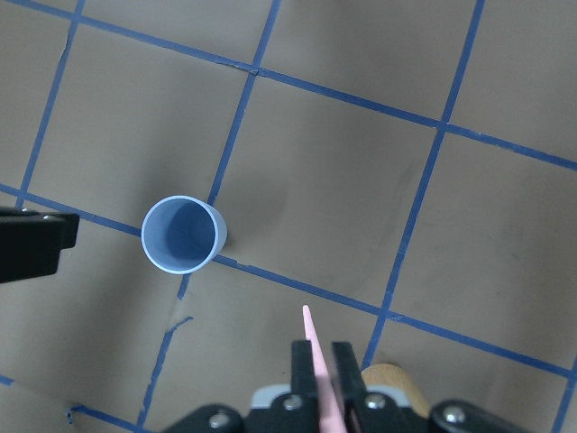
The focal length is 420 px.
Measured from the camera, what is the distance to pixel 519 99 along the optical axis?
1.642 ft

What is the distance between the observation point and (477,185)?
503 mm

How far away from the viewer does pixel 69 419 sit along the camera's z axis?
1.746 feet

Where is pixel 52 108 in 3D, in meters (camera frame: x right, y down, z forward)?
(-0.306, -0.139, 0.538)

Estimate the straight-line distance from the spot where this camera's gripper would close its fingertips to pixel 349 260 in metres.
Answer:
0.357

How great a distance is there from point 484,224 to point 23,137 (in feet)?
1.932

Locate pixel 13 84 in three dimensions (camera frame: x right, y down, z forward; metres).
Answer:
(-0.360, -0.172, 0.541)

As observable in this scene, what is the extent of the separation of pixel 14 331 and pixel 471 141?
2.046ft

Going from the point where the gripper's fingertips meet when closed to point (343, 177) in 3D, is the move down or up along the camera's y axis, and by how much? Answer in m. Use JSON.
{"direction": "up", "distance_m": 0.106}

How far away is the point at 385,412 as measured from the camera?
10.8 centimetres

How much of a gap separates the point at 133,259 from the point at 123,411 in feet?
0.634

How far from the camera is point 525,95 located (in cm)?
50.0

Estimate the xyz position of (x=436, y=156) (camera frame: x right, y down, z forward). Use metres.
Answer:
(0.177, -0.072, 0.506)

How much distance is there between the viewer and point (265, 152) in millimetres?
519

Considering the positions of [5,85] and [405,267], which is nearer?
[405,267]

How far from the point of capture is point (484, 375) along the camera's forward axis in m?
0.500

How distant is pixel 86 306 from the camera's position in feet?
1.751

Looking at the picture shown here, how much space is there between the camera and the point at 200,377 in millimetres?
523

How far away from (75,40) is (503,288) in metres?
0.616

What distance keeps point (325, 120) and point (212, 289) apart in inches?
9.91

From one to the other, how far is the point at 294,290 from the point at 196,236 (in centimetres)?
13.9

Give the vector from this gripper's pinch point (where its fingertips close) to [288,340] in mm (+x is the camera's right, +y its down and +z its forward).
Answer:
(-15, 95, 356)

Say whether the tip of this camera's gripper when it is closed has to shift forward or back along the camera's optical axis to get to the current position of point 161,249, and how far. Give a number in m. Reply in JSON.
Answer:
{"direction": "forward", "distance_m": 0.293}
